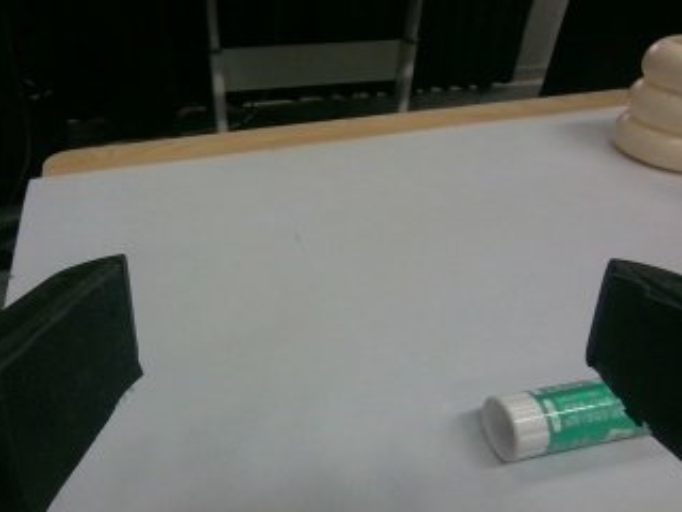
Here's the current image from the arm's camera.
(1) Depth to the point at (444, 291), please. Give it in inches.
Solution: 11.0 inches.
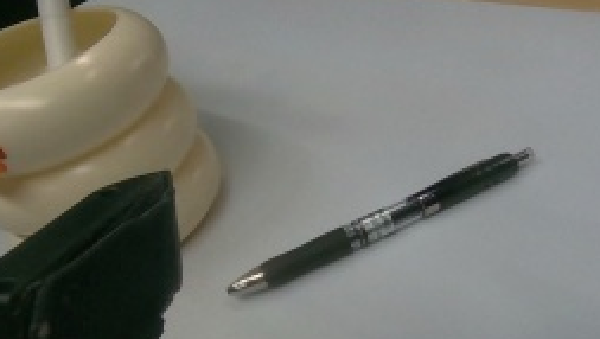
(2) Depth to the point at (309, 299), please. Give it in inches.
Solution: 8.4 inches.
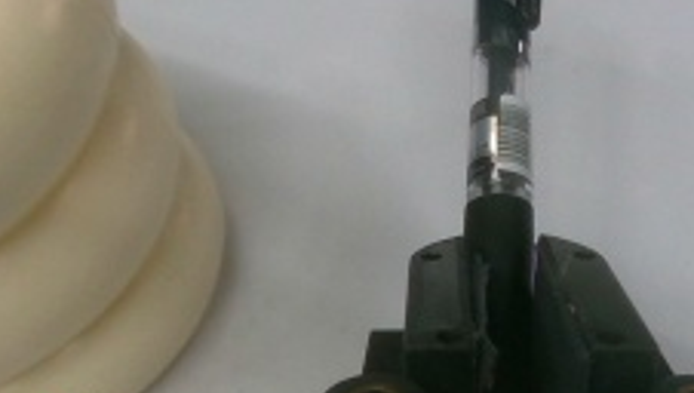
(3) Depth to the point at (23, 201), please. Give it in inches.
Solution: 4.5 inches.
